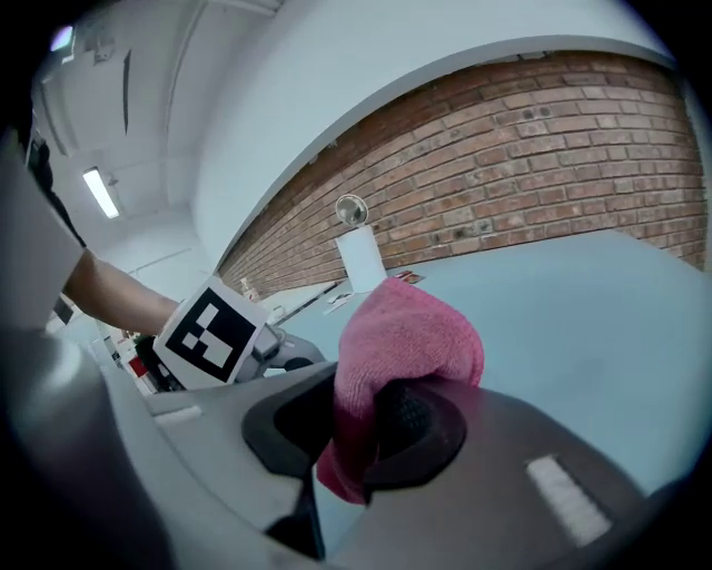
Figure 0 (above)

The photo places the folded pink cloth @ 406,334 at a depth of 7.8 cm.
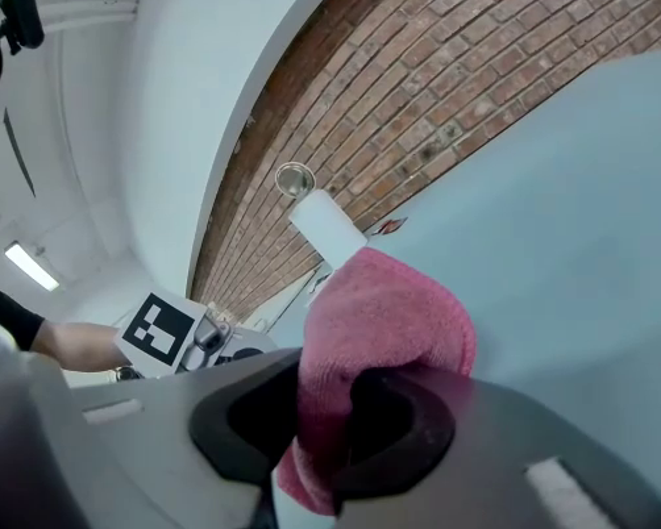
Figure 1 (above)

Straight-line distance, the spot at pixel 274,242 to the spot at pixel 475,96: 104.2 cm.
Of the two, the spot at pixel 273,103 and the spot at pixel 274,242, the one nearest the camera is the spot at pixel 273,103.
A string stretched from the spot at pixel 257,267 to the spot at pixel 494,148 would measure 132.2 cm.
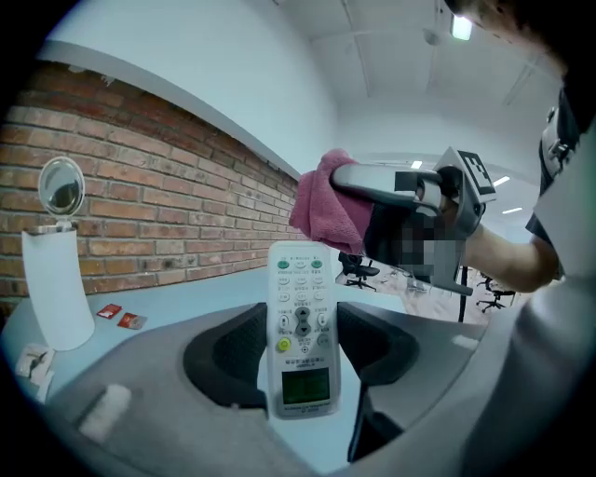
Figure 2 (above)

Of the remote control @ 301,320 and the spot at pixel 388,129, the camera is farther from the spot at pixel 388,129.
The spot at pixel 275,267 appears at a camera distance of 9.5 cm.
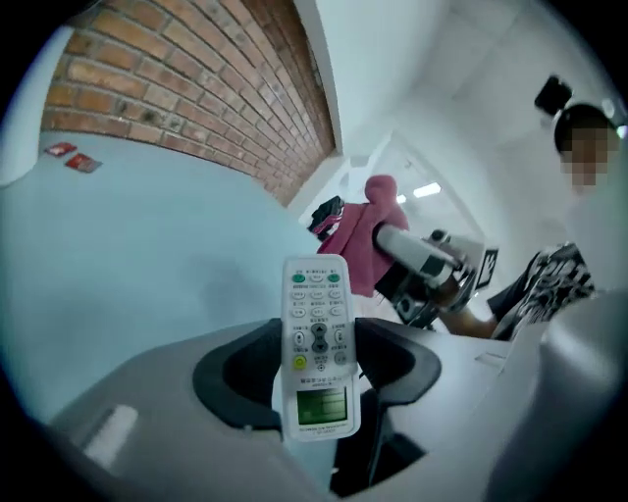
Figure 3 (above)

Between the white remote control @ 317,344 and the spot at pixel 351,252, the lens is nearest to the white remote control @ 317,344.
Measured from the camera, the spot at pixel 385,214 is 12.4 cm away.
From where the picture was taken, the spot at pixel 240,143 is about 56.8 cm away.
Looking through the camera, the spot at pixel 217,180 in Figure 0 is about 127.0 cm away.
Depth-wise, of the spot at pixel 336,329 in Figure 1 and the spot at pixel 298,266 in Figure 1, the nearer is the spot at pixel 336,329 in Figure 1.
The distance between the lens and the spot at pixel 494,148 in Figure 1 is 35.7 cm.
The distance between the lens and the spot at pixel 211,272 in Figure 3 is 19.5 cm.
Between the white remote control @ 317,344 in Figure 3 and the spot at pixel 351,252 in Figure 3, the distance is 8.2 cm.
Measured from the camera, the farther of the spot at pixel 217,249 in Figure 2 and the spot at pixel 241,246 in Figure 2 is the spot at pixel 241,246 in Figure 2.
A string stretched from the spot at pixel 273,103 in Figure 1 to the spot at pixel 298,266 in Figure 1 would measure 78.2 cm.
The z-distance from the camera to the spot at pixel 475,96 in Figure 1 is 35.8 cm.
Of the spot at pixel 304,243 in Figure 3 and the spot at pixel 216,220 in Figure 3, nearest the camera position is the spot at pixel 216,220 in Figure 3.
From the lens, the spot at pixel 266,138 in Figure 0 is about 72.4 cm away.
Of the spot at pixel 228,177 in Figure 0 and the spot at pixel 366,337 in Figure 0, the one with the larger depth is the spot at pixel 228,177 in Figure 0.
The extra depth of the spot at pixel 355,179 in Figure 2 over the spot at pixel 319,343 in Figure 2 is 3.6 cm.
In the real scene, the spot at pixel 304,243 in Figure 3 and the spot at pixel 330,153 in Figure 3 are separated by 131.8 cm, point to point.
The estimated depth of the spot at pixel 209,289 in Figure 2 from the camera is 46.4 cm.
